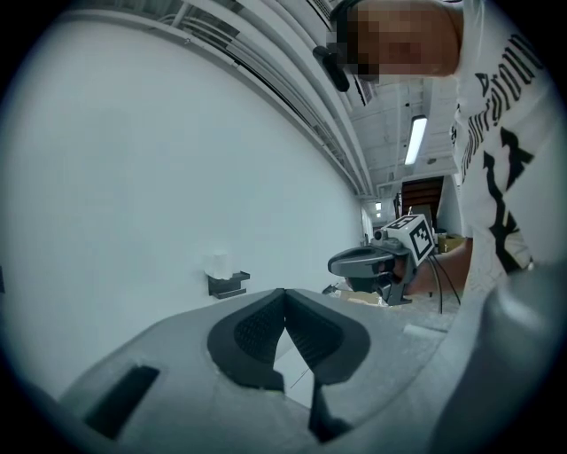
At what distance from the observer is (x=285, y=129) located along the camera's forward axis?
1095 millimetres

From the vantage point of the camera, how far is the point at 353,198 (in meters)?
3.209

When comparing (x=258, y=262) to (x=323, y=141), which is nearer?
(x=258, y=262)

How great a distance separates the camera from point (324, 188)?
1.666 m

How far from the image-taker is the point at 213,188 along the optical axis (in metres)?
0.573

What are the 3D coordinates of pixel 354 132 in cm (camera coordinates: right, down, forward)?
(85.8, -110.5, 131.6)

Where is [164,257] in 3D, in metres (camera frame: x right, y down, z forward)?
(-0.445, 0.126, 0.392)

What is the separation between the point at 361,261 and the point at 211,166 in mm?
691

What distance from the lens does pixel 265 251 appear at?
0.796 m

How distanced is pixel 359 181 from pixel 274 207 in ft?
9.323

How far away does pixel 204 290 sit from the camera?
492 mm

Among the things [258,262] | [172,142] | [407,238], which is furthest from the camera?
[258,262]

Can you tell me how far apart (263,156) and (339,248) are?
1717 mm

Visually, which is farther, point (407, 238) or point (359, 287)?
point (359, 287)

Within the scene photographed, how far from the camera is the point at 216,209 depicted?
0.581m

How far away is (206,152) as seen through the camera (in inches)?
21.56

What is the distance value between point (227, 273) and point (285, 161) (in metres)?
0.930
